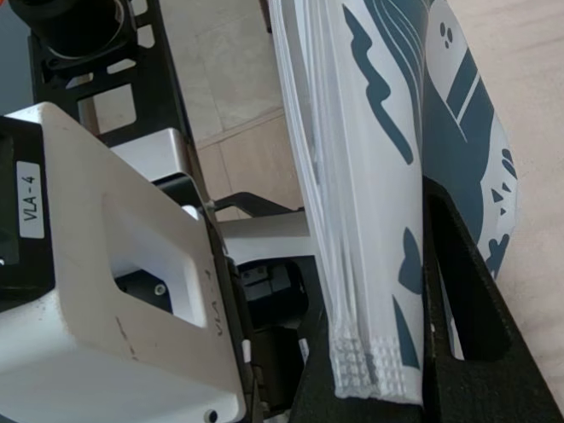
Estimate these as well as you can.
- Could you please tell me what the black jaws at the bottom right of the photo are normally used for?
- They are normally used for gripping and holding objects.
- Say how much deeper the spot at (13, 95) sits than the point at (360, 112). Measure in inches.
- 38.6 inches
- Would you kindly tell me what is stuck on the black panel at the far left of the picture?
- A white label with black text
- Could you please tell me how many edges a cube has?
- Twelve edges
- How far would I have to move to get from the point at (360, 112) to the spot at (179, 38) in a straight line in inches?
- 59.2 inches
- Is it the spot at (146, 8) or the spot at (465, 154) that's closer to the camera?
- The spot at (465, 154)
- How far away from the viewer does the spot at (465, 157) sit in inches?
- 5.5 inches
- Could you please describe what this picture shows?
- A close-up view from a white and black robotic device shows a folded white item with blue-grey patterns by its black gripper, above a light-coloured floor.
